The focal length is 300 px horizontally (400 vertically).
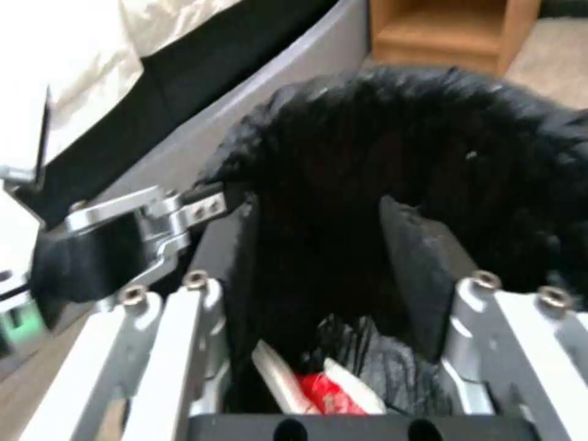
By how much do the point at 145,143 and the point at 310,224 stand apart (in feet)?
1.678

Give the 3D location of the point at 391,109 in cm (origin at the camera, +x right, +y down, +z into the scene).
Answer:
(6.6, -5.8, 20.3)

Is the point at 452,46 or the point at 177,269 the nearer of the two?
the point at 177,269

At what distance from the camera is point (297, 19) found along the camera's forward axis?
0.814 meters

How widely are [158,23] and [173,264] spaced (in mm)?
513

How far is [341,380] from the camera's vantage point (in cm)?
31.2

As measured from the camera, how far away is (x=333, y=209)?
0.268 metres

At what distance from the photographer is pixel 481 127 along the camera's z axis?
0.177 metres

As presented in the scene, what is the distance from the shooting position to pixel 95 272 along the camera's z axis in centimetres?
13.3

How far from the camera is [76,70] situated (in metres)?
0.467

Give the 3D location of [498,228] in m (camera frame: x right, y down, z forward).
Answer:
(0.135, 0.003, 0.196)

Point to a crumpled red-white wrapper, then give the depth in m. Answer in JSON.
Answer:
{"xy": [327, 389], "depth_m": 0.310}

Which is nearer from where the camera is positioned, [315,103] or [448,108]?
[448,108]

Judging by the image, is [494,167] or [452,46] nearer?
[494,167]

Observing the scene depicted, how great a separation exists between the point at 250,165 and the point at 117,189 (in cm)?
53.3

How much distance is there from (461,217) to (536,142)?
0.211ft

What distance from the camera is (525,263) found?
18.3 cm

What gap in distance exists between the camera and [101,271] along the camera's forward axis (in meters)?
0.135
